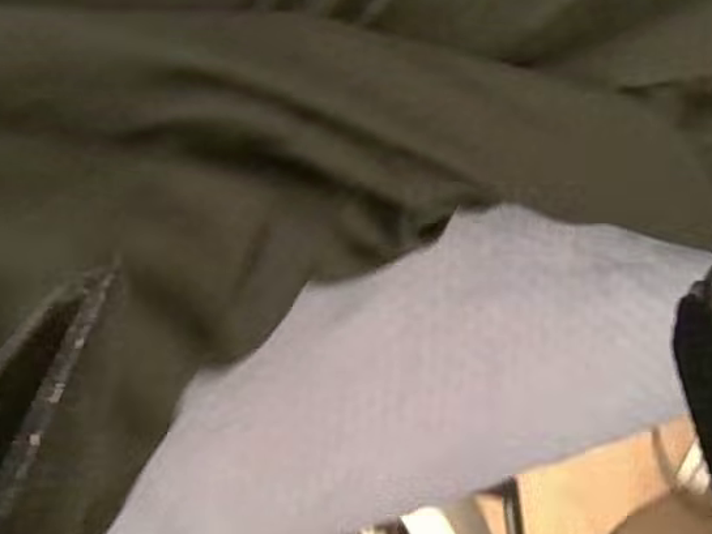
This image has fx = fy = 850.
> Say the depth of the spot at column 162, row 238.
9.3 inches.
> I want to know how far the spot at column 550, row 73 is from the camera.
11.3 inches.
> Does the gap between the lens and the spot at column 306, row 80 exceed 6 inches?
Yes.
